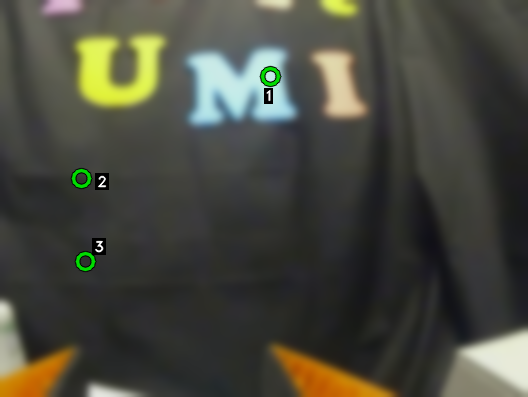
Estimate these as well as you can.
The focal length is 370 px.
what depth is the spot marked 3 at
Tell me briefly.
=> Its depth is about 103.3 centimetres.
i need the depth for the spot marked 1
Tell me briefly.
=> Estimated at 123.2 centimetres.
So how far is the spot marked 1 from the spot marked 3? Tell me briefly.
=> About 93.5 centimetres, straight-line.
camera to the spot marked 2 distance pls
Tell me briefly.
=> That's 104.7 centimetres.
